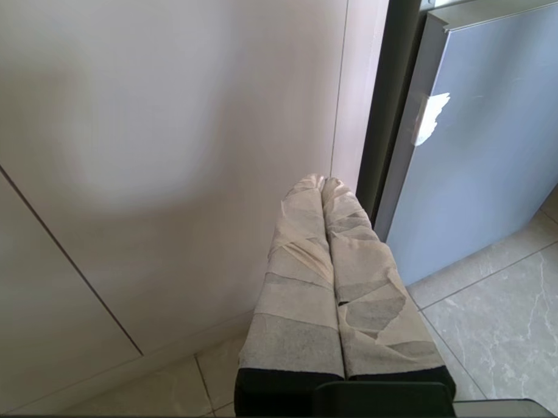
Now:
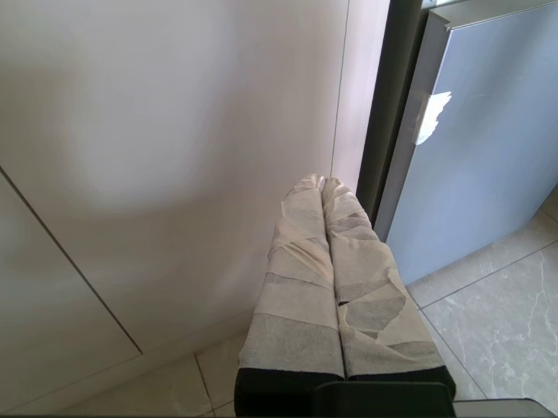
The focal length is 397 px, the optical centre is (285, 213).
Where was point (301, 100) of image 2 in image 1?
[300, 101]
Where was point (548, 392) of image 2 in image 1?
[548, 392]
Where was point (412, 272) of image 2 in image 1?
[412, 273]
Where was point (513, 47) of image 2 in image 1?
[511, 48]
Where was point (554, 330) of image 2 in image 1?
[554, 331]
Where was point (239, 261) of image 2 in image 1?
[239, 262]
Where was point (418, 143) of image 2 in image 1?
[417, 144]
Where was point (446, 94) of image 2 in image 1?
[445, 95]
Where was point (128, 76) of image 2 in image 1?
[128, 78]
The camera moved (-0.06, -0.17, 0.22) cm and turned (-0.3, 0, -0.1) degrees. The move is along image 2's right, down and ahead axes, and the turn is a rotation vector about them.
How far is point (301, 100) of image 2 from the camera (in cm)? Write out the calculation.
Match in image 1: (300, 101)
Lens distortion: small
With the camera's turn undone = (300, 101) rotated by (0.3, 0, 0.1) degrees = (300, 99)
Parallax in x = 300 − 301 = -1 px, too small to triangulate
Depth ≈ 54.7 cm
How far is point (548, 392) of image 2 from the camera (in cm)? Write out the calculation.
Match in image 1: (548, 392)
Lens distortion: small
With the camera's turn undone = (548, 392) rotated by (0.3, 0, 0.1) degrees = (547, 390)
Parallax in y = 390 − 392 = -2 px, too small to triangulate
Depth ≈ 94.5 cm
